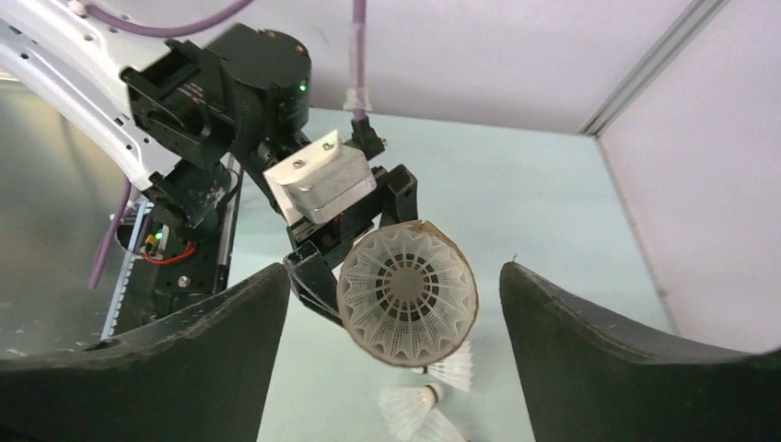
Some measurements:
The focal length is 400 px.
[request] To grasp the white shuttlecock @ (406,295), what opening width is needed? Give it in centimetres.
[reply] 6.8 cm.
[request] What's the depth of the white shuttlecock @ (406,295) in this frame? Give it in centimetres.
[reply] 21.2 cm.
